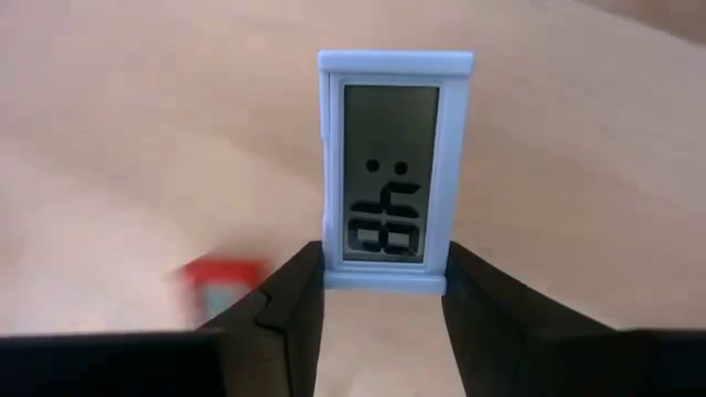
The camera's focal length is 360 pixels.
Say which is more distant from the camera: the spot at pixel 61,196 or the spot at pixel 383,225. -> The spot at pixel 61,196
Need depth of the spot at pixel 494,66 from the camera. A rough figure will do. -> 12 cm
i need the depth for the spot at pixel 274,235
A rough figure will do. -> 15 cm
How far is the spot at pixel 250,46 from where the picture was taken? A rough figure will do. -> 13 cm
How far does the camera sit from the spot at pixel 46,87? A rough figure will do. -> 16 cm
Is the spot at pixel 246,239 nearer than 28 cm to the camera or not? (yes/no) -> Yes
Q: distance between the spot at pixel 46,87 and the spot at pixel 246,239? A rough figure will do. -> 11 cm
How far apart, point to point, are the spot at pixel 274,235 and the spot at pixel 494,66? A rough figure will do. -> 10 cm
